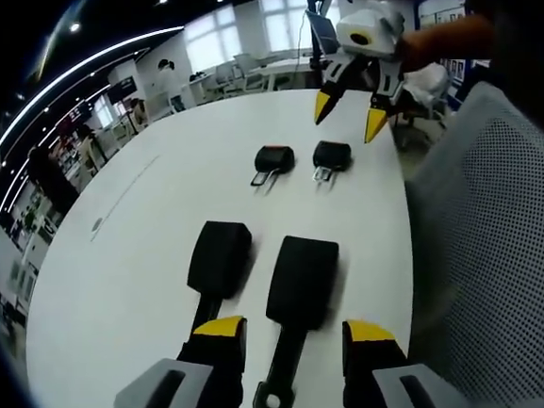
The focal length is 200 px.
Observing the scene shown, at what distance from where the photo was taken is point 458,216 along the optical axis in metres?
0.14

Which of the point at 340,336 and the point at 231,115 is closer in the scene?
the point at 340,336

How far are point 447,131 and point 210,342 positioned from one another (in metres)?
0.31

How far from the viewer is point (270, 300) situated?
0.470ft

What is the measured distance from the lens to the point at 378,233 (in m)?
0.19

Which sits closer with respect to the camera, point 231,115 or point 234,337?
point 234,337

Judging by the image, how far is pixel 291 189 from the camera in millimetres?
260

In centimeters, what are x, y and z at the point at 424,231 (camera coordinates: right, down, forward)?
(18.3, 2.9, 18.9)

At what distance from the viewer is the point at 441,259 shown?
14.3 cm

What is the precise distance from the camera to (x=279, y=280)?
0.15 meters

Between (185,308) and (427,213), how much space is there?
300 millimetres

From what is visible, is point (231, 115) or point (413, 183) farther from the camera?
point (231, 115)

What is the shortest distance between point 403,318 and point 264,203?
0.662 ft

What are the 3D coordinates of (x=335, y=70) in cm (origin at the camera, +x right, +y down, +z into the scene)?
(8.6, -20.0, 23.7)

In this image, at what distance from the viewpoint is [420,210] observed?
0.21 m

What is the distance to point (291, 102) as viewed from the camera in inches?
20.55

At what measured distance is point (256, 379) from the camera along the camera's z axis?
117 millimetres

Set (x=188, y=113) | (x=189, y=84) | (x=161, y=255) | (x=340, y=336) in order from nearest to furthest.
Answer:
(x=340, y=336), (x=161, y=255), (x=188, y=113), (x=189, y=84)

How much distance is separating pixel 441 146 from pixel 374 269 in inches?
7.11

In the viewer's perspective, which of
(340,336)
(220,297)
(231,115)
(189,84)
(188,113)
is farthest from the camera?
(189,84)

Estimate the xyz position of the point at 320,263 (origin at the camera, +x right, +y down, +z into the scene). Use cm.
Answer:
(3.8, 4.7, 15.0)

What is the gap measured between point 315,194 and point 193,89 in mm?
4069

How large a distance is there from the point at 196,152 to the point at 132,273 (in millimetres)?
277
